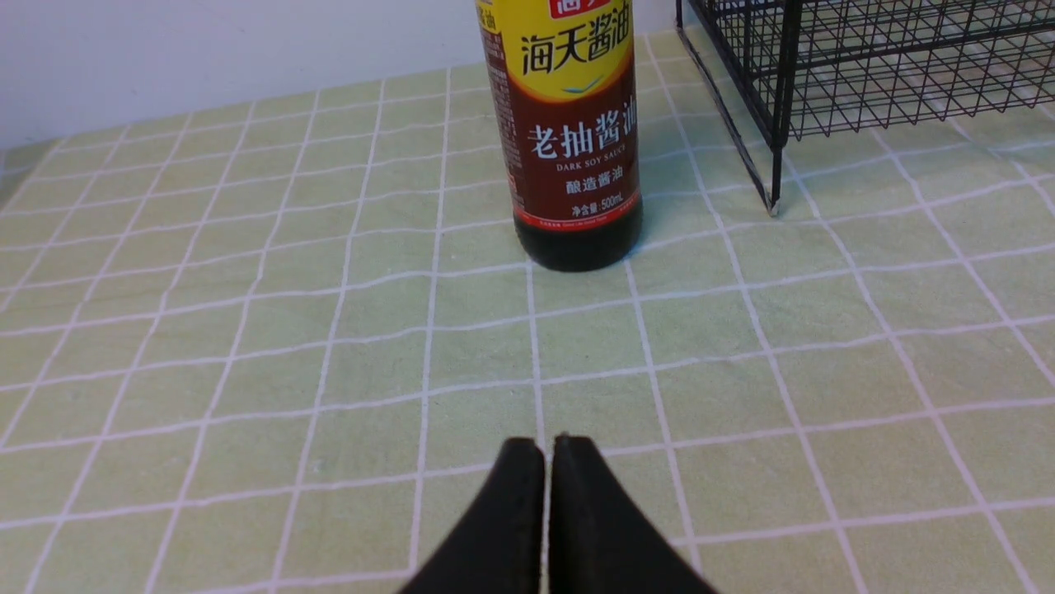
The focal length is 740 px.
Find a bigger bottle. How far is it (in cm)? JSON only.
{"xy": [558, 42], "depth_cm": 27.8}
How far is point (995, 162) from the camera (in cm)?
37.8
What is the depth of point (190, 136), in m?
0.52
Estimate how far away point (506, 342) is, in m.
0.33
